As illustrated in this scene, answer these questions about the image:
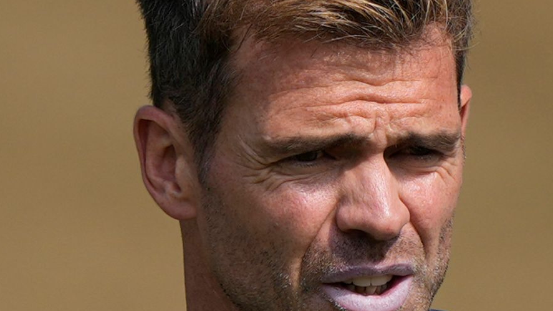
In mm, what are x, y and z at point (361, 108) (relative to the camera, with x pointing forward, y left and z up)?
(5326, -155, 85)

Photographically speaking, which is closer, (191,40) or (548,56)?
(191,40)

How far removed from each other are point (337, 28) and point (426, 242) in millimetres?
452

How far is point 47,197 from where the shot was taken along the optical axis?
16315 mm

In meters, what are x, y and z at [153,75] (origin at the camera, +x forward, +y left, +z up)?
(6.02, 0.25, 0.17)

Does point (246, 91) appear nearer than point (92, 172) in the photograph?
Yes

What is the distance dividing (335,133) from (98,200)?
11156 millimetres

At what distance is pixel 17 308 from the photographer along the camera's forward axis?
15047mm

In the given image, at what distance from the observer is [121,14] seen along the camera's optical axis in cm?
1906

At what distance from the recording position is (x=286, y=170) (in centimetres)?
538

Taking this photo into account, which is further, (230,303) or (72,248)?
(72,248)

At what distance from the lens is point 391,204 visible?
530 cm

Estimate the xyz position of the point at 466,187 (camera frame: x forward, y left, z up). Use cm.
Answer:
(1689, -110, -18)

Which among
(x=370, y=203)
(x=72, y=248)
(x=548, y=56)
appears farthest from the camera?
(x=548, y=56)

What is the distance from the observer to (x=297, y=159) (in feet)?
17.7

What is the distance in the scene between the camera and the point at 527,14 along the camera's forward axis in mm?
19611

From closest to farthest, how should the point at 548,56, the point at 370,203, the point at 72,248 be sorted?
the point at 370,203 → the point at 72,248 → the point at 548,56

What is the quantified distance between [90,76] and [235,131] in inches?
495

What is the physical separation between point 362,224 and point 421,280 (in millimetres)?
235

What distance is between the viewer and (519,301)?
15.4m

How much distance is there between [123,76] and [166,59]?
1223 centimetres

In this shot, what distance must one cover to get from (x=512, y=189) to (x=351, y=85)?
38.4 feet

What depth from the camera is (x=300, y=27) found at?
531 centimetres
